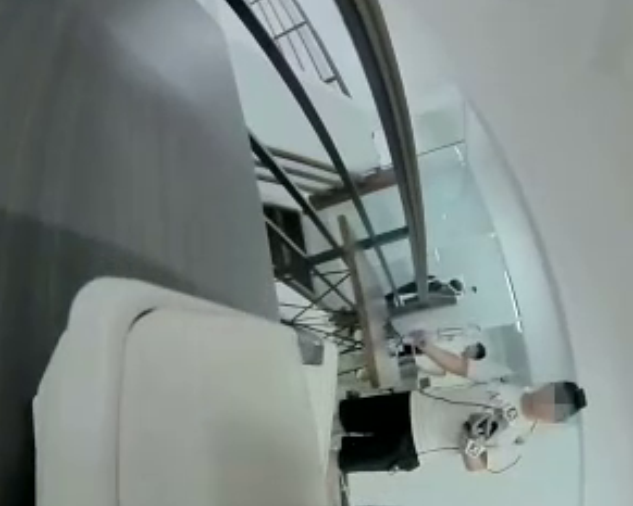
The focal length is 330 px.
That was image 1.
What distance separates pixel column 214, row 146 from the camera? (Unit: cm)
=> Roughly 31 centimeters from the viewpoint.
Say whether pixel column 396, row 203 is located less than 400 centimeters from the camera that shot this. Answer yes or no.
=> No.
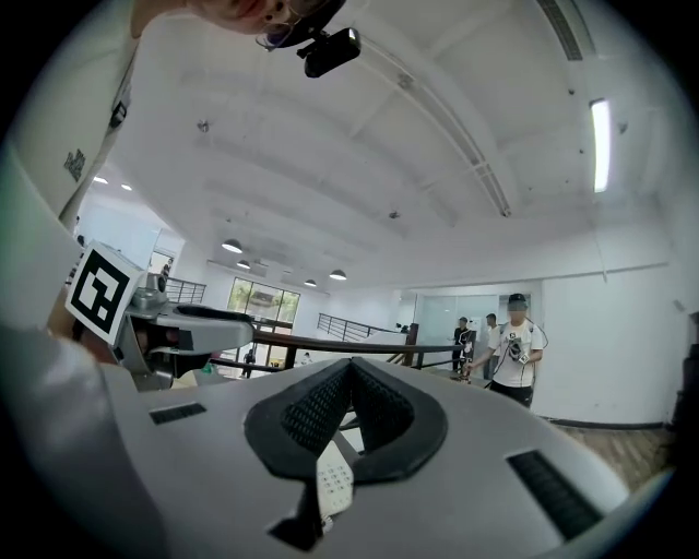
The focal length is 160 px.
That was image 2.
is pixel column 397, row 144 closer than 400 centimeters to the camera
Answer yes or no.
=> Yes.
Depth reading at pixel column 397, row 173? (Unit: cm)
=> 249 centimeters, roughly.
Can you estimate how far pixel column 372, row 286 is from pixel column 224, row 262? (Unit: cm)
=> ~674 centimeters
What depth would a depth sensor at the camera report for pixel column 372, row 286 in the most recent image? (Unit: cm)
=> Approximately 546 centimeters.
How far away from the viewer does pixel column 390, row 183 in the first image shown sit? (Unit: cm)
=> About 373 centimeters.
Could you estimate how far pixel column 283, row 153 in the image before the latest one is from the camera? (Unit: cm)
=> It's roughly 312 centimeters from the lens.
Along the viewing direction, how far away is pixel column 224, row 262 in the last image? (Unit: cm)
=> Around 650 centimeters.
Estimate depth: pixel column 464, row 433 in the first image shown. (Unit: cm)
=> The camera is 144 centimeters from pixel column 464, row 433 in the first image shown.
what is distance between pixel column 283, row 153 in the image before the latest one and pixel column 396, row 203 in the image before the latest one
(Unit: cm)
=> Around 279 centimeters, point to point.
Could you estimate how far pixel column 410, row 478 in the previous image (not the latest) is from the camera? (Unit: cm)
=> Its depth is about 265 centimeters.
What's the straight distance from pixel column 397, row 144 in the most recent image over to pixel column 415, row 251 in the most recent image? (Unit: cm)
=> I get 279 centimeters.
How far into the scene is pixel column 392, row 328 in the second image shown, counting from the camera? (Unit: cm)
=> I'd estimate 481 centimeters.
